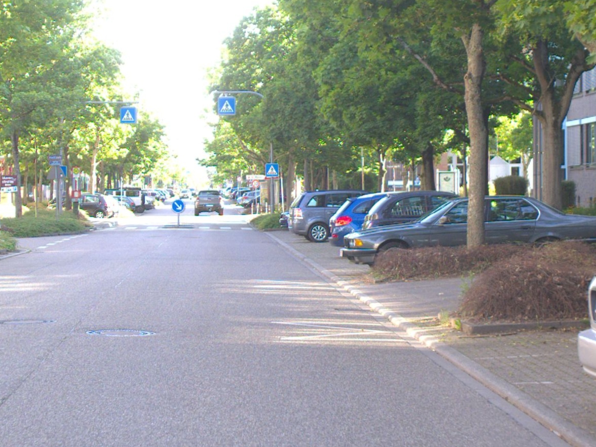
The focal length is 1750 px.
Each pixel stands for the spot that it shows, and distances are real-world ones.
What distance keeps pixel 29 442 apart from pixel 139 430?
2.96 ft

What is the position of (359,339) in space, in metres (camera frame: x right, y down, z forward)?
(0.66, 1.24, 19.01)

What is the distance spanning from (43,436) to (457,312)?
11.7 m

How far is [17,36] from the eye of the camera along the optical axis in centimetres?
4385

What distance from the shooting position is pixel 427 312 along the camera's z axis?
74.3ft

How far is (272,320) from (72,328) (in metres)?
2.91

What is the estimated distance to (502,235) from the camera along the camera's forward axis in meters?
32.2

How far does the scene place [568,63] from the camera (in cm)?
5065

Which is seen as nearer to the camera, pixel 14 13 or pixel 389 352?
pixel 389 352

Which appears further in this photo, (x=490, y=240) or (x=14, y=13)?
(x=14, y=13)

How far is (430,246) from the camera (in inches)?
1262

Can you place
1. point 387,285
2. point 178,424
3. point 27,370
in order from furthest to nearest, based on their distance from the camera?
point 387,285 > point 27,370 > point 178,424

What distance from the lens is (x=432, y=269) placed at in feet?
97.3

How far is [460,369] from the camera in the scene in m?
16.0

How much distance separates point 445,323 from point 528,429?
29.8 feet

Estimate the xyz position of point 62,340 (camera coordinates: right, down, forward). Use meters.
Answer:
(-2.45, 1.21, 18.16)

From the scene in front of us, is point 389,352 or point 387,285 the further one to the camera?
point 387,285

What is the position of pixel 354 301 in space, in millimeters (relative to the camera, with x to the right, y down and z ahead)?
(832, 1136, 25762)

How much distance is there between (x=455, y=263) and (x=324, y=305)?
17.5ft

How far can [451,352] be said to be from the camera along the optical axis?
17.4 meters

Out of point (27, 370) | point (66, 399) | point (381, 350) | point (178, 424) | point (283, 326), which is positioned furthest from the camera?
point (283, 326)

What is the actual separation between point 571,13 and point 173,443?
7.29 metres

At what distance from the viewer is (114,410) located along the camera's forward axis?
41.0 feet
